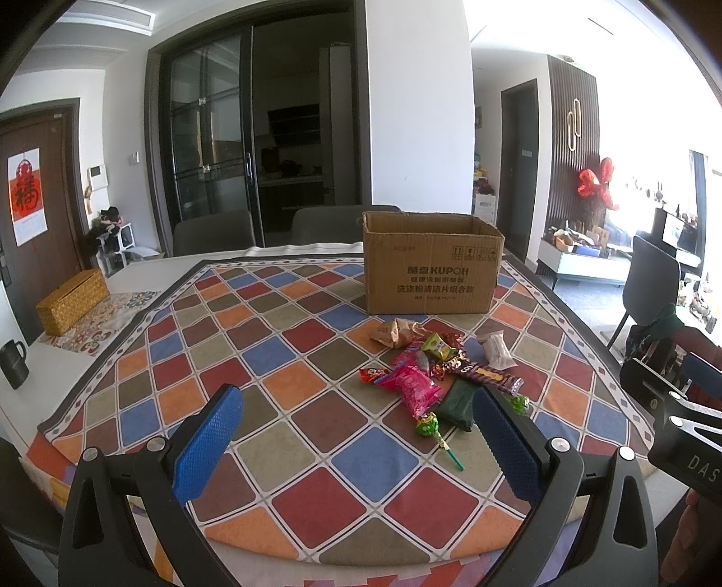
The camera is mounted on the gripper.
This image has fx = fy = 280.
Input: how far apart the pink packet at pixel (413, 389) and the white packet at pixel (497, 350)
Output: Approx. 14.5 cm
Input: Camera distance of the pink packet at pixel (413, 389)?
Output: Approx. 29.7 cm
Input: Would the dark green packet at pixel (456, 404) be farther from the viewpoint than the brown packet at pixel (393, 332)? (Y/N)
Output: N
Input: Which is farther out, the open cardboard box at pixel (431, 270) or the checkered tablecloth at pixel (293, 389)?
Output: The open cardboard box
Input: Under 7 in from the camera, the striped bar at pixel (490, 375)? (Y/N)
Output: N
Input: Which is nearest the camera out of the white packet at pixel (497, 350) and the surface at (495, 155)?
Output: The white packet at pixel (497, 350)
